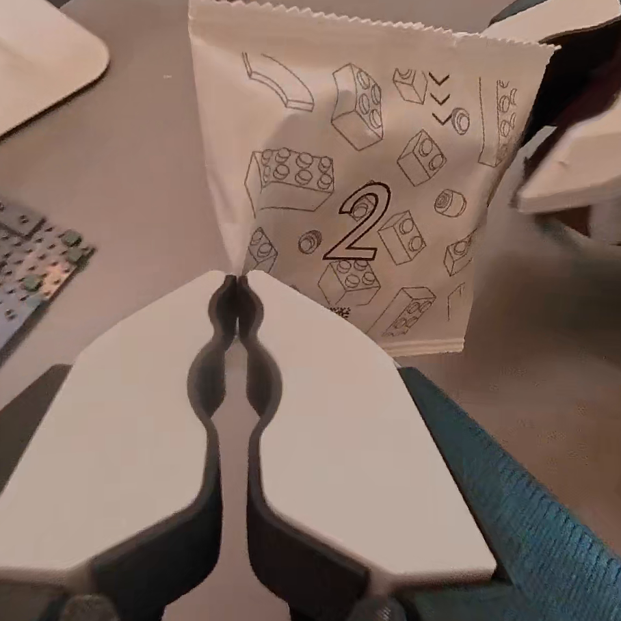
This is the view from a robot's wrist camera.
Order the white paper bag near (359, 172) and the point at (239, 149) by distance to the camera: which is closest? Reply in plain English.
When the white paper bag near (359, 172) and the point at (239, 149) are compared by distance to the camera, the closer is the point at (239, 149).
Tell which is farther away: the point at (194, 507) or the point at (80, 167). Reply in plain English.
Comparing how far the point at (194, 507) and the point at (80, 167) are from the camera, the farther is the point at (80, 167).
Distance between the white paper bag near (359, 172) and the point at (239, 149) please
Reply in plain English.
Measured point to point, the white paper bag near (359, 172) and the point at (239, 149) are 1.4in apart.
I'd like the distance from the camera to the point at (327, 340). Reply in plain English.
From where the picture was taken, the point at (327, 340) is about 4.1in away.
